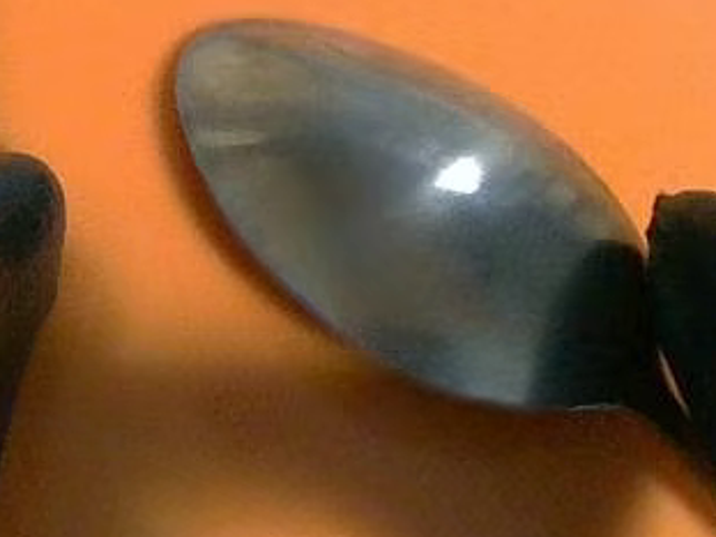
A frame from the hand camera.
If you measured the spoon at (410, 203) with a tape, what would you get along its longest side, in cm? No need to be exact. Format: JSON

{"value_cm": 6}

The spoon at (410, 203) is how far from the camera, in cm? No need to be exact. Format: JSON

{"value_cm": 10}

